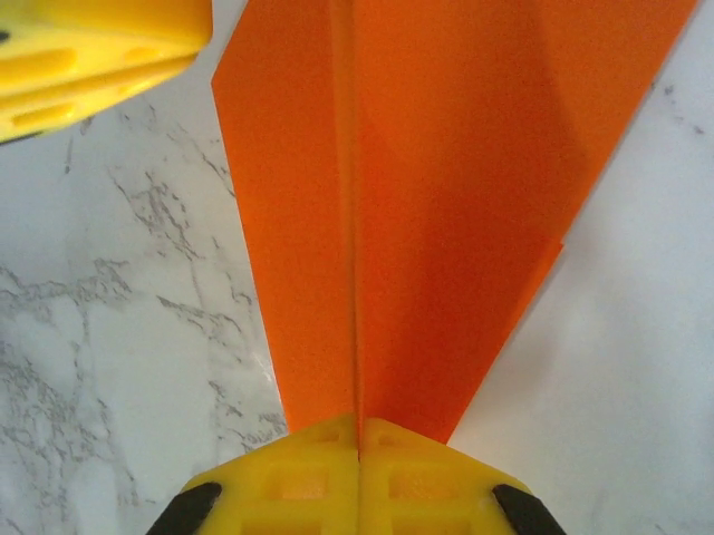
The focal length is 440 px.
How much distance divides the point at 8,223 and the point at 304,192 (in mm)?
114

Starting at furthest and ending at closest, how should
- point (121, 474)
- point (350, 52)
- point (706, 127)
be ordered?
point (121, 474) → point (350, 52) → point (706, 127)

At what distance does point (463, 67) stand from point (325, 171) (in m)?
0.04

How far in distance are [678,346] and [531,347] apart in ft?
0.08

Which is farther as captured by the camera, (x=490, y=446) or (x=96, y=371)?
(x=96, y=371)

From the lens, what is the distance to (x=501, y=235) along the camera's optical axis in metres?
0.09

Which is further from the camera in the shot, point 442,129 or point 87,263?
point 87,263

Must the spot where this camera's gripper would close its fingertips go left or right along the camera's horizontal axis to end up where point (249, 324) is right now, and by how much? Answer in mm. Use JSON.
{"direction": "left", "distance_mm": 27}

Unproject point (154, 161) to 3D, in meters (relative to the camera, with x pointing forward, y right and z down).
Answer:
(0.125, -0.058, -0.032)

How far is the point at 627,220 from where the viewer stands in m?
0.08

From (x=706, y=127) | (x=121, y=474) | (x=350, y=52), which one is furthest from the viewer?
(x=121, y=474)

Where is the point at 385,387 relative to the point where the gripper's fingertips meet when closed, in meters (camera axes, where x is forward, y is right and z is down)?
(0.001, 0.006, -0.011)

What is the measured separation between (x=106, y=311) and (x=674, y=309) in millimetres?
140

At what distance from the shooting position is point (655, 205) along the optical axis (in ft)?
0.26

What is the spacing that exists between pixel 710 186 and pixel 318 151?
78 mm

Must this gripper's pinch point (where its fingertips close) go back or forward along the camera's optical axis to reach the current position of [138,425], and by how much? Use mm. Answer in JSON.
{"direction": "forward", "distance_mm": 28}

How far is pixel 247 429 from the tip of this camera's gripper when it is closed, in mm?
32

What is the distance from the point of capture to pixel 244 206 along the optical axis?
0.11 metres

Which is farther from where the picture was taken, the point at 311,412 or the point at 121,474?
the point at 121,474

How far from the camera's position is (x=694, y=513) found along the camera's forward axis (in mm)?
75

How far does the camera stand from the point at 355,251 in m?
0.10

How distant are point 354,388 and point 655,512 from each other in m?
0.06

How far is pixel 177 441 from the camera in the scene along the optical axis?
0.379ft

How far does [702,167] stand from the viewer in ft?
0.25

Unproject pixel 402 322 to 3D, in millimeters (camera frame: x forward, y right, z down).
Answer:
(93, 10, 11)

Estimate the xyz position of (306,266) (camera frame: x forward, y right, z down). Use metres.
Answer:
(0.104, -0.012, -0.001)

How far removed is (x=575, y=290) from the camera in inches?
3.29
